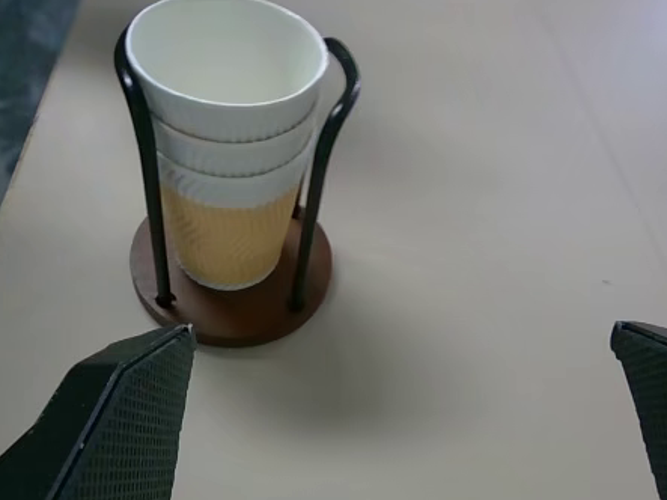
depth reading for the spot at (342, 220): 0.347 m
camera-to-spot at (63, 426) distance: 0.066 m
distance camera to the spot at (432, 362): 0.297 m
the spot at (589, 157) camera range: 0.426 m
